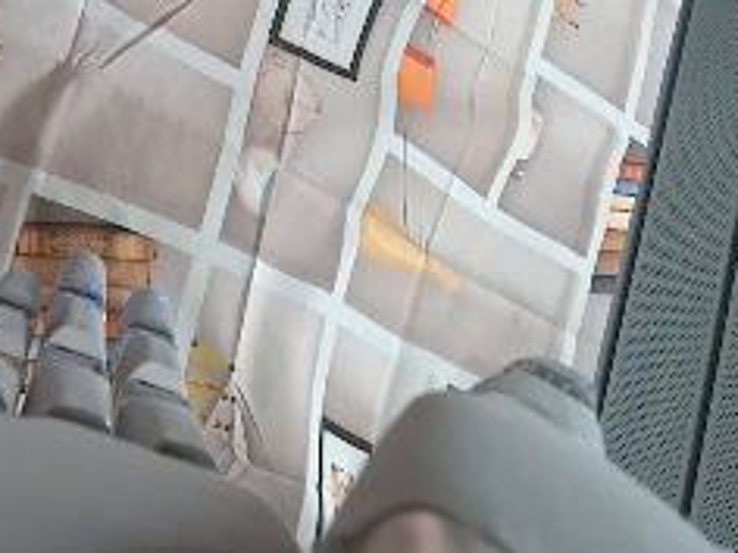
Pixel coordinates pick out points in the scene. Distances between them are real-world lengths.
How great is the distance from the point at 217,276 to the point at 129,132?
12.9 centimetres

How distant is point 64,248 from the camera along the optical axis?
1.615ft

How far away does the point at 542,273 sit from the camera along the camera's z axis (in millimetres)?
829

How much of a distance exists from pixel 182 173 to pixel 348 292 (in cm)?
18.5

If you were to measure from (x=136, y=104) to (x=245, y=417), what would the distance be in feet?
0.82

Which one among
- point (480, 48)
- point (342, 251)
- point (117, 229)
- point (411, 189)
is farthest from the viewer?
point (480, 48)

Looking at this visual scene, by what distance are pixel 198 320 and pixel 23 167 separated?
0.582 ft

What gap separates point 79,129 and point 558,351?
1.822ft

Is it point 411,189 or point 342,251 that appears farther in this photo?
point 411,189

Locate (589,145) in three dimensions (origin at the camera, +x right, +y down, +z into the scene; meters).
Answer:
(0.223, -0.135, 0.879)

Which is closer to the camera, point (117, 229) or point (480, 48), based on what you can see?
point (117, 229)

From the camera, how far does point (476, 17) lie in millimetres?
784

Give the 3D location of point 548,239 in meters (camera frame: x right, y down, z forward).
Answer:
(0.174, -0.038, 0.837)

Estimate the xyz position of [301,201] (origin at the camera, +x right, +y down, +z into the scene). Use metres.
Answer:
(-0.061, -0.061, 0.617)

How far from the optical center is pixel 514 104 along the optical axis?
2.652 ft

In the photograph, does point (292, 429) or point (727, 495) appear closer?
point (292, 429)

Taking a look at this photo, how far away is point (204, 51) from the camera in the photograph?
586 mm

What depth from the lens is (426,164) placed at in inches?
28.42

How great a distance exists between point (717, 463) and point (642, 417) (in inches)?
5.92

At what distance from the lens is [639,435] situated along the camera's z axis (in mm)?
1558

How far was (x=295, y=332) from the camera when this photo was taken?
600 mm

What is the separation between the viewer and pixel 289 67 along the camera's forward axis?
64.0 centimetres

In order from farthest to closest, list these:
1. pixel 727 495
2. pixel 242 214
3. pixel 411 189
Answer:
pixel 727 495 > pixel 411 189 > pixel 242 214
